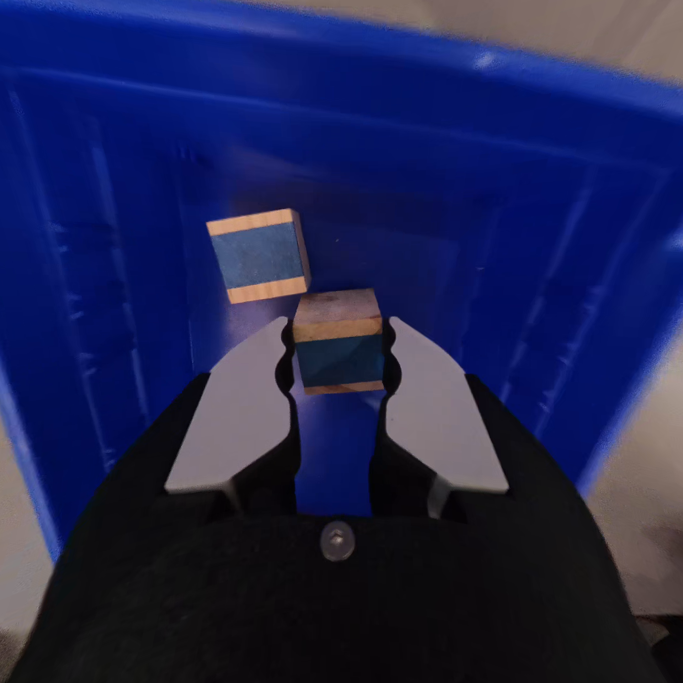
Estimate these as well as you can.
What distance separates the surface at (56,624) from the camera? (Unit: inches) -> about 1.7 inches
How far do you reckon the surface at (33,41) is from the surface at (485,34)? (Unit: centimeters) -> about 17.9 centimeters
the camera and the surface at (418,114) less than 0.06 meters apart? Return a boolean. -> false
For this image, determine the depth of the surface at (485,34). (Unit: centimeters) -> about 14.1 centimeters
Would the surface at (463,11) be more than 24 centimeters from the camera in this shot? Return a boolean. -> false
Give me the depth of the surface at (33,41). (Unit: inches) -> about 2.7 inches
